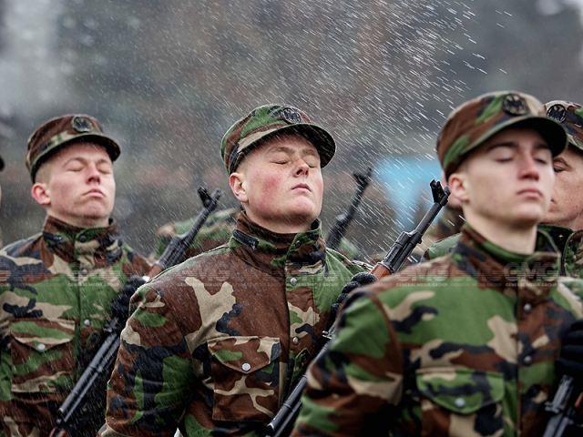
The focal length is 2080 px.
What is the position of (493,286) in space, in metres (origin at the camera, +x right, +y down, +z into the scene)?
(0.57, 0.19, 5.85)

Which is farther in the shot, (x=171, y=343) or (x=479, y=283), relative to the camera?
(x=171, y=343)

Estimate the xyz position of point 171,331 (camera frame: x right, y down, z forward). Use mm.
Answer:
(-455, 431, 7885)

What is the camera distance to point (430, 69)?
115ft

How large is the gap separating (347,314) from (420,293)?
214mm

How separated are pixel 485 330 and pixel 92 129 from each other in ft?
19.6

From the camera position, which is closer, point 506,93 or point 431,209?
point 506,93

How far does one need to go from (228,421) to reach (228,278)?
2.30 feet

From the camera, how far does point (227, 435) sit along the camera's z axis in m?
7.71

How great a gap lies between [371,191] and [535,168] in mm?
20200

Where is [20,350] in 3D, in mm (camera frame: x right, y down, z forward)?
(-1386, 673, 10612)

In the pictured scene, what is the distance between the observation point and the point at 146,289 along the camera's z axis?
26.6ft

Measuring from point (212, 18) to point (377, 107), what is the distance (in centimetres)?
338

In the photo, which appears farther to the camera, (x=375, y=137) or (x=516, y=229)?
(x=375, y=137)

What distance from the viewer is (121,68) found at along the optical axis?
1325 inches

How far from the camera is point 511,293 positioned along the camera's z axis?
5.84 m

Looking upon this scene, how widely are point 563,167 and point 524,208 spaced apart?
2974mm

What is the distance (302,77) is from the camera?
34.4m

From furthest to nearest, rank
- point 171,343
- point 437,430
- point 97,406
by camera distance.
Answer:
point 97,406 → point 171,343 → point 437,430

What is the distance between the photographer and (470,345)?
5697mm

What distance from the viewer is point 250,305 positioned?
8.02m

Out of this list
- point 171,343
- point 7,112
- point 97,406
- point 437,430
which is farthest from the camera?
point 7,112

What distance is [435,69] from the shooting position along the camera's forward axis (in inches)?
1354
